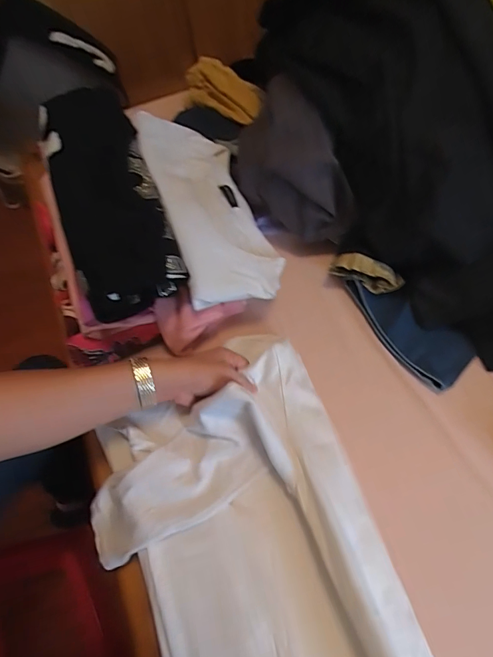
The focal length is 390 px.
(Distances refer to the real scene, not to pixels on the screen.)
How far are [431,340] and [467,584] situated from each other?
0.335 meters

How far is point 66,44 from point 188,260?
919 mm

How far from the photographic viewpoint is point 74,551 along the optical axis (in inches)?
31.28

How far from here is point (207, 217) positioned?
58.5cm

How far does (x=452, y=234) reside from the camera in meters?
0.550

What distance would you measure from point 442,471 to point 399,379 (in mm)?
140

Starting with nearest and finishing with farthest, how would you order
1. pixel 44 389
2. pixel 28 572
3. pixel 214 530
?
1. pixel 44 389
2. pixel 214 530
3. pixel 28 572

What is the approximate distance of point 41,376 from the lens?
0.428 m

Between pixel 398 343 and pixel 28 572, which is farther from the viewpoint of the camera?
pixel 28 572

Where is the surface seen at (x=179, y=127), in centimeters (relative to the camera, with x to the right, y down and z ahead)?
(-11.2, -34.0, 69.0)

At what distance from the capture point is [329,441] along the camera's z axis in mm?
498

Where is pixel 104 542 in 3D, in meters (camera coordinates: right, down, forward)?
(-0.182, 0.276, 0.491)

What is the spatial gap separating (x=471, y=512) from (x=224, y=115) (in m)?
0.826

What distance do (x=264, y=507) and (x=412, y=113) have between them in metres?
0.545

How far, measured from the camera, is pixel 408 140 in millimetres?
524

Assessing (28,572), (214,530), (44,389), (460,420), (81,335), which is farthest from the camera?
(28,572)

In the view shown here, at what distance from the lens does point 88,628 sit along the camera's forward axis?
2.431 ft

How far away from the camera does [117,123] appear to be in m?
0.627

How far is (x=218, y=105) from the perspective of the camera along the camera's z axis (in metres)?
0.817

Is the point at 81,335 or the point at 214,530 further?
the point at 81,335

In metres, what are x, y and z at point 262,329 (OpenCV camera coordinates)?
(0.027, 0.003, 0.615)

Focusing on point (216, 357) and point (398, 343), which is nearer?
point (216, 357)

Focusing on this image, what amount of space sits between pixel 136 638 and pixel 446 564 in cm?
41.3
